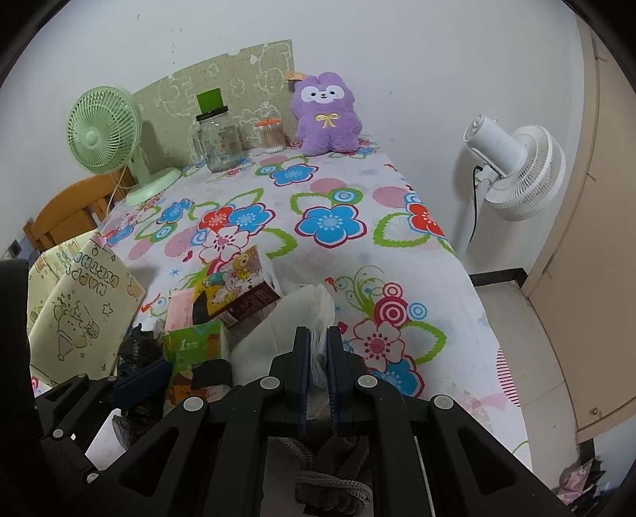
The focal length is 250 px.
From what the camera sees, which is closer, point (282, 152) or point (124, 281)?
point (124, 281)

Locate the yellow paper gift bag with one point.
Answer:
[80,306]

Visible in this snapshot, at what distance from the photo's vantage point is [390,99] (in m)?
0.488

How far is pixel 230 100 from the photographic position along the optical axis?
18.82 inches

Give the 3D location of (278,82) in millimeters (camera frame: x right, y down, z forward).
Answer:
(-91, -460, 458)

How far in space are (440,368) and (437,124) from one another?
65.6 centimetres

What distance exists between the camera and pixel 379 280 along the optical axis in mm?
210

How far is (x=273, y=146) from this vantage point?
0.509 meters

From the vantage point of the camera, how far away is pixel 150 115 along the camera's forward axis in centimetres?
46.0

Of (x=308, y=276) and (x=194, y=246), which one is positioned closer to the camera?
(x=308, y=276)

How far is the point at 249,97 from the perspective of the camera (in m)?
0.479

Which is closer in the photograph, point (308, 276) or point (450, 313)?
point (450, 313)

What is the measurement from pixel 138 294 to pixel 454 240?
3.092 feet

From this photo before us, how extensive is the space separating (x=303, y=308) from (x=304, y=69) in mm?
589

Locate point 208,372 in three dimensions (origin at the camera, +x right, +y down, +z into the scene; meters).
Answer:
(-0.068, 0.063, 0.135)

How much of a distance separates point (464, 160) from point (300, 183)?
571 mm

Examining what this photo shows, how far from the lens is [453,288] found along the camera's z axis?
193mm

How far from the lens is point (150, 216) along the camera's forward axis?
388 mm
